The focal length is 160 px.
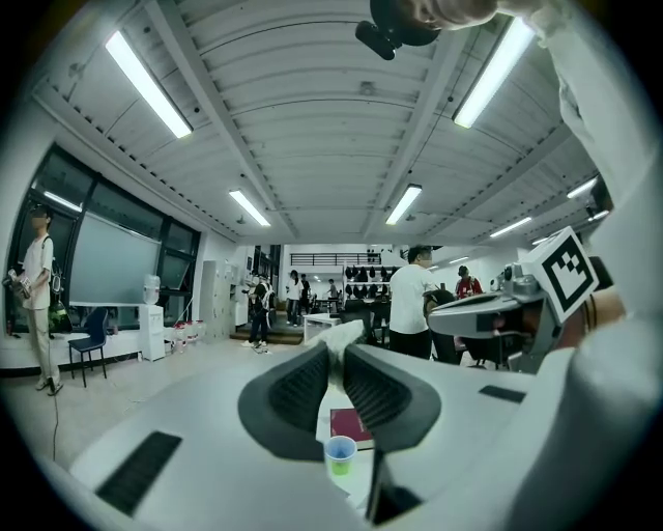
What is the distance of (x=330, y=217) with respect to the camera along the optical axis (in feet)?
11.292

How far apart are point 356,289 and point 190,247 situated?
13.522 feet

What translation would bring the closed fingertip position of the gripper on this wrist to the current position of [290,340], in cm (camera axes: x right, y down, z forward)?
(-93.9, 162.5, 320.9)

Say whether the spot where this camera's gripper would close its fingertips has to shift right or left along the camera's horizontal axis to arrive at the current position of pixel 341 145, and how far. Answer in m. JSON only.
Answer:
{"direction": "right", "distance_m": 0.112}

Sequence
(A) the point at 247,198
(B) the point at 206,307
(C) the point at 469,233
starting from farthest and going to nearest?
(C) the point at 469,233 → (B) the point at 206,307 → (A) the point at 247,198

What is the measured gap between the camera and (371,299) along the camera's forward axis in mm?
3427

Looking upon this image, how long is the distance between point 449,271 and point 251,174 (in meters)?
7.243

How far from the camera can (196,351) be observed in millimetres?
2118

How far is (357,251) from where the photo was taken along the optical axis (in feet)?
16.417

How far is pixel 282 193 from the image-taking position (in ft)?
8.245

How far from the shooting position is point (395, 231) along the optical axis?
4.162 meters

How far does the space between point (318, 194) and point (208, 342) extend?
3800mm

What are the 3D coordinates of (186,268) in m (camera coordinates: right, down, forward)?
(-3.367, 0.015, 2.876)

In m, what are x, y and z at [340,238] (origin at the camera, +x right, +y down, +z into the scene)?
(0.248, -0.815, 4.265)

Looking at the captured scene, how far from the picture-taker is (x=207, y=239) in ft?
10.399

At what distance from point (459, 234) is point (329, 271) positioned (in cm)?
422.0

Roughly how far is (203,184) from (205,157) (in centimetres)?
68.4

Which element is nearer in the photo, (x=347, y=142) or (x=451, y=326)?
(x=451, y=326)

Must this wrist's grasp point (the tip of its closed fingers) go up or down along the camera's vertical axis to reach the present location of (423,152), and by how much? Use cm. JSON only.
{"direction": "up", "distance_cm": 152.0}

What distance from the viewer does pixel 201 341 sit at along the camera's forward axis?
8.473ft

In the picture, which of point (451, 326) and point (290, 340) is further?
point (290, 340)

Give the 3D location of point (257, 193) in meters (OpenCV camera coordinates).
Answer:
(-1.307, -1.311, 2.461)

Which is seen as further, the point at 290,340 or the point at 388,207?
the point at 290,340

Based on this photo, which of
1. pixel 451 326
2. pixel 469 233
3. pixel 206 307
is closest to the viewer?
pixel 451 326

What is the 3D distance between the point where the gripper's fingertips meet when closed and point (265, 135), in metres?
2.146

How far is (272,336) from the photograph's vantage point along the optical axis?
136.00 inches

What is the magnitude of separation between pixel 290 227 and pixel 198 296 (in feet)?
8.838
